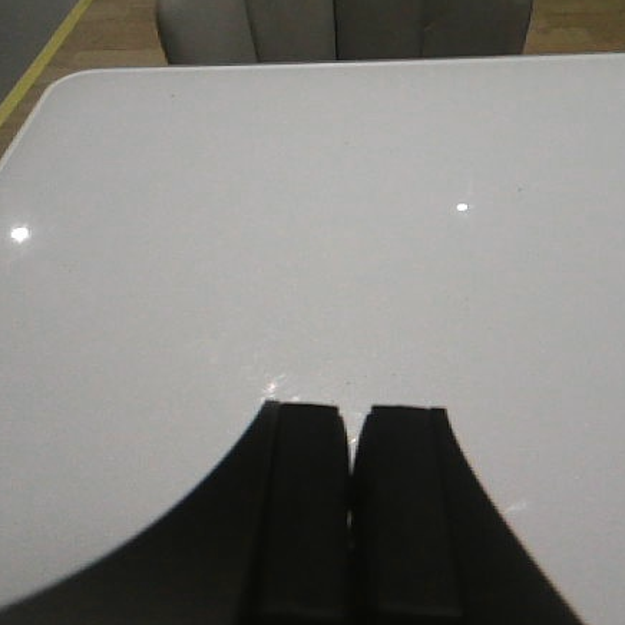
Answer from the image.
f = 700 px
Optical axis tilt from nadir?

approx. 45 degrees

